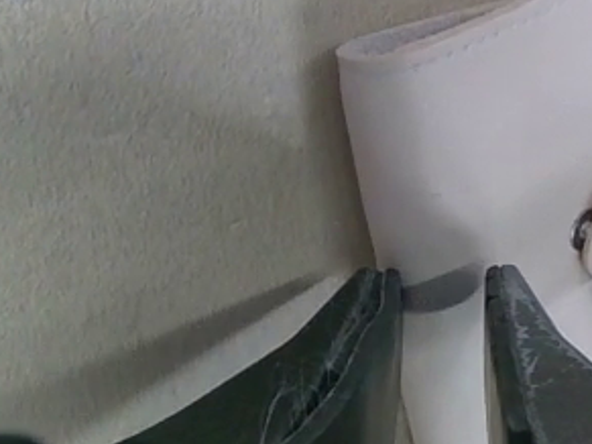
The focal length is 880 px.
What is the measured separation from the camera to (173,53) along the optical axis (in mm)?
134

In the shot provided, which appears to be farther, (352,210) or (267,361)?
(352,210)

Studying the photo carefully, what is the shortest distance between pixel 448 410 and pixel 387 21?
7.7cm

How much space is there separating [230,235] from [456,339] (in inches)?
1.90

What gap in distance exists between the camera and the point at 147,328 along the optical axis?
0.486 ft

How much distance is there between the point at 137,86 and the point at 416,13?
49mm

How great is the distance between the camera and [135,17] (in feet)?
0.427

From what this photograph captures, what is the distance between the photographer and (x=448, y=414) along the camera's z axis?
6.83 inches

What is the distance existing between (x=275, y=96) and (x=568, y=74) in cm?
5.4

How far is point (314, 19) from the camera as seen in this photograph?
142mm

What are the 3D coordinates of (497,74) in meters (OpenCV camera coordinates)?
(0.034, -0.025, 0.146)

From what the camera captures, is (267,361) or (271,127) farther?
(271,127)

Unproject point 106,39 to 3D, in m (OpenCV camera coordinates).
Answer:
(-0.026, -0.026, 0.129)

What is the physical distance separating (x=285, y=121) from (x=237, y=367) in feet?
0.144

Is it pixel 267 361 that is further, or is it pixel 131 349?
pixel 131 349

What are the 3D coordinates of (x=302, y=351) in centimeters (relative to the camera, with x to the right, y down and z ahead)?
(0.1, 1.5, 10.4)

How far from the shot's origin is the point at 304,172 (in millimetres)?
151

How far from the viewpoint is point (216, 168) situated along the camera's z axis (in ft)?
0.472

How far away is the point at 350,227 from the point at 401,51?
0.036 meters

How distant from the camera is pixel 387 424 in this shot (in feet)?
0.426

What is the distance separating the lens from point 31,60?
126 mm
